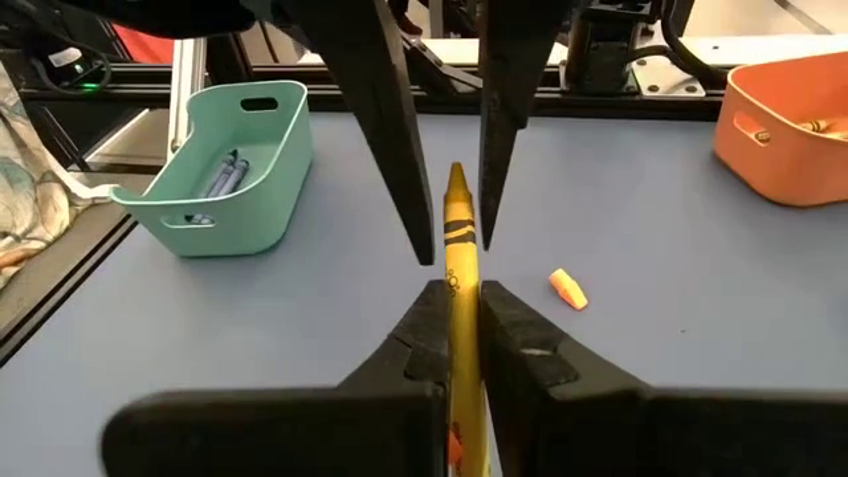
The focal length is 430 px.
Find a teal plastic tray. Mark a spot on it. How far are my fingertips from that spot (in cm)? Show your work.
Where the fingertips would meet: at (465, 310), depth ~ 10.9 cm
Teal plastic tray: at (248, 117), depth ~ 37.9 cm
Forward = object depth - fingertip depth = 37.9 - 10.9 = 27.0 cm
Right of the fingertips ~ -16.5 cm
Down from the fingertips ~ -12.5 cm
Distance = sqrt(forward**2 + right**2 + down**2) = sqrt(27.0**2 + (-16.5)**2 + (-12.5)**2) = 34.0 cm
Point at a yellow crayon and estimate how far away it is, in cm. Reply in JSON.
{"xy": [460, 237], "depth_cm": 10.9}
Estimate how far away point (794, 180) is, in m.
0.272
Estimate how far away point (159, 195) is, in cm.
30.6
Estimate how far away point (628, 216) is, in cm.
29.6
